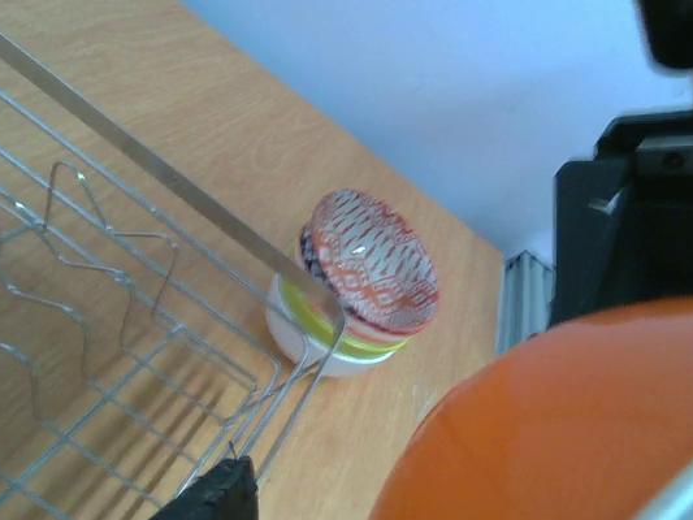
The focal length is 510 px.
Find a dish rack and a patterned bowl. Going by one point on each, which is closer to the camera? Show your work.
Dish rack: pixel (121, 367), depth ≈ 31.7 cm
Patterned bowl: pixel (376, 263), depth ≈ 41.2 cm
Depths: 31.7 < 41.2
Closer: dish rack
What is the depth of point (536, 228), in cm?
78.6
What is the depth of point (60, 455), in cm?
26.8
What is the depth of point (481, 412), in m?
0.084
